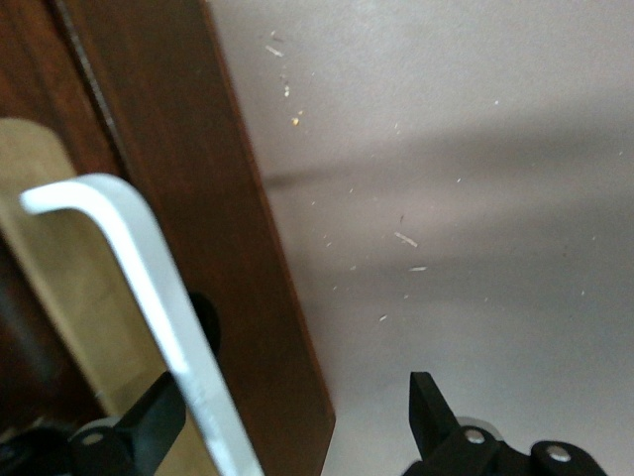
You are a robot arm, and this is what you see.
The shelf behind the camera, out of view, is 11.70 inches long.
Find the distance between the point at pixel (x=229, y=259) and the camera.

I'd estimate 21.5 cm.

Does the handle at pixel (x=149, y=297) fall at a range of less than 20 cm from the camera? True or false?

true

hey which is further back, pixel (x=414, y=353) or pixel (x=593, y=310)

My answer is pixel (x=414, y=353).

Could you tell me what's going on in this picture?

A close-up from a gripper's camera shows its black fingers near a bent white bar and dark brown wood, beside a greyish surface scattered with small pale flecks.

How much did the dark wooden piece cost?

Can't tell from the photo.

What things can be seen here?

White bent bar, dark brown wood, tan piece, black gripper fingers, grey surface, pale flecks.

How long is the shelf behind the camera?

11.70 inches

